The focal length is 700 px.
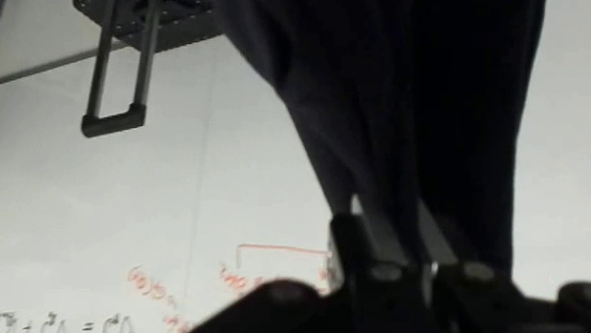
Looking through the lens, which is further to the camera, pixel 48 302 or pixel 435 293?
pixel 48 302

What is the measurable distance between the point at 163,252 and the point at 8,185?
63.0 cm

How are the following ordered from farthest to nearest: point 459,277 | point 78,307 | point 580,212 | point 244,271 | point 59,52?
point 59,52
point 78,307
point 244,271
point 580,212
point 459,277

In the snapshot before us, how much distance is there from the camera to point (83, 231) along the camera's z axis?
5.813 ft

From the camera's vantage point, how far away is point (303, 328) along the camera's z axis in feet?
0.38

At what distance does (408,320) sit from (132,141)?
5.677 feet

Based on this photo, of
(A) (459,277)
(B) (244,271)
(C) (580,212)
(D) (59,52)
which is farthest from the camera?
(D) (59,52)

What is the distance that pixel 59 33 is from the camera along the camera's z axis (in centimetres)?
205.4

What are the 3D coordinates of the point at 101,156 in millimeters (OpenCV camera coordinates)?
(-514, -28, 1823)

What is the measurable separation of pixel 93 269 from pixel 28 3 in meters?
0.96

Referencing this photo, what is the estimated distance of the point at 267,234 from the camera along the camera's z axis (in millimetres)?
1511

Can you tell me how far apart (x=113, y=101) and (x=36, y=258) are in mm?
475

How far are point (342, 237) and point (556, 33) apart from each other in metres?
1.34

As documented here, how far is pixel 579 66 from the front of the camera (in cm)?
132.9

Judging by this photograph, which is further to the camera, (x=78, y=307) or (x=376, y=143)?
(x=78, y=307)

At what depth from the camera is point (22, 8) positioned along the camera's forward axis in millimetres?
2185

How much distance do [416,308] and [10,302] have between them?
1.91m

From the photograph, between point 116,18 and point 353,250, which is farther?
point 116,18

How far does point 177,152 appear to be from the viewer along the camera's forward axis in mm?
1697

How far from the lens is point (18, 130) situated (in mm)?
2011

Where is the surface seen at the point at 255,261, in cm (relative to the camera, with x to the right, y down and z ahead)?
(-8.7, 20.5, 150.4)

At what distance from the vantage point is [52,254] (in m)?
1.80

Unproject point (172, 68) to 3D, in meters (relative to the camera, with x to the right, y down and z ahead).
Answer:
(-0.321, -0.254, 1.794)
